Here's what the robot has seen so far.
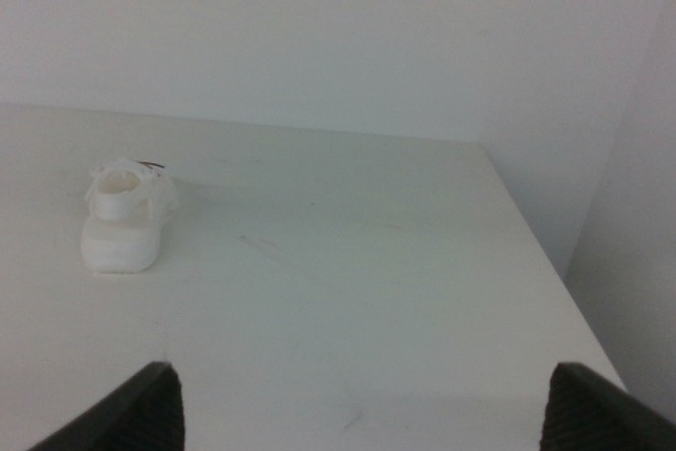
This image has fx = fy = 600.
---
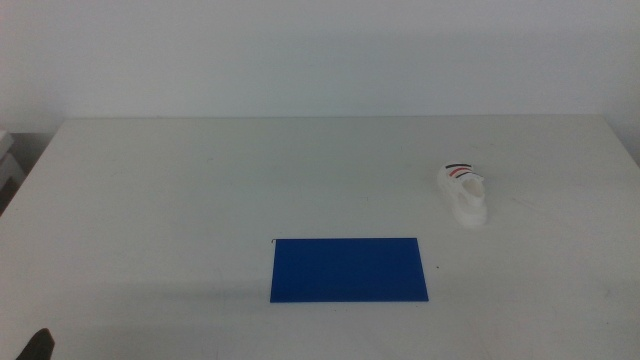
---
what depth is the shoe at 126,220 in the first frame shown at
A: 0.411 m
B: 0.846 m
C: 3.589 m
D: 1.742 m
A: 0.411 m
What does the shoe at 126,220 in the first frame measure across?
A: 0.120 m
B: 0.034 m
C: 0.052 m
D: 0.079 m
C: 0.052 m
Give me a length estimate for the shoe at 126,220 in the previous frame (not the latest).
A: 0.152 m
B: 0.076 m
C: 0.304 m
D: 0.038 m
B: 0.076 m
